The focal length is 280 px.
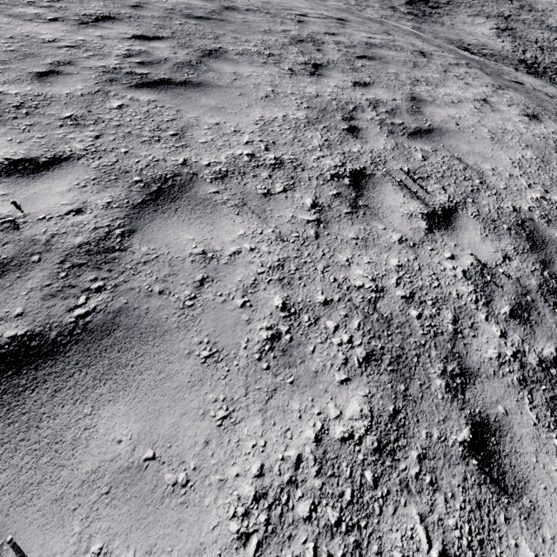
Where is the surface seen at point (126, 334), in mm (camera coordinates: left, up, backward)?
(948, -351, -1739)

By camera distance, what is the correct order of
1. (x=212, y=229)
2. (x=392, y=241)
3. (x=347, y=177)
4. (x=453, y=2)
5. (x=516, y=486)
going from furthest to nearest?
(x=453, y=2), (x=347, y=177), (x=392, y=241), (x=212, y=229), (x=516, y=486)

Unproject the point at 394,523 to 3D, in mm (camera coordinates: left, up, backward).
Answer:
(-587, -1238, -1407)

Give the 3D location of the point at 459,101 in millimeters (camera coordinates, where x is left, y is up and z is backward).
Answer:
(-4005, 3927, -6176)

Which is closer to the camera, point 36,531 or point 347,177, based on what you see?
point 36,531

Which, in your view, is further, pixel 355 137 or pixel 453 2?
pixel 453 2

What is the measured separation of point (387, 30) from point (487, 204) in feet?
42.8

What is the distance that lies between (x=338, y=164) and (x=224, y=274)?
2.26 meters

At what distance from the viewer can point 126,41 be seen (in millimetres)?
4684

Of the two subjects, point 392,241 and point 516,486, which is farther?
point 392,241

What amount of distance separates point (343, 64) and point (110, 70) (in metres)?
4.93

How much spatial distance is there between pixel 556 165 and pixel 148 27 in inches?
307

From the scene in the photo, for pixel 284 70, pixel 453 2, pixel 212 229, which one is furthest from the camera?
pixel 453 2

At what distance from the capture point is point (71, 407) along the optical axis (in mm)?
1458

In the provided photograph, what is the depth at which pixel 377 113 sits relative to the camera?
15.8ft

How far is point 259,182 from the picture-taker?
9.75 ft

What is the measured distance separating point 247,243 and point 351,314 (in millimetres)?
1040

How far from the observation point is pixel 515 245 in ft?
10.2

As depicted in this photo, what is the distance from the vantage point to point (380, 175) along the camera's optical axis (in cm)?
353

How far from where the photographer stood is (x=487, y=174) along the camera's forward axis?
13.5ft

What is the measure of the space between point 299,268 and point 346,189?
55.6 inches

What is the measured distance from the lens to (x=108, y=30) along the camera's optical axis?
482 centimetres

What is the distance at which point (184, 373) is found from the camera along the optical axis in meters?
1.66
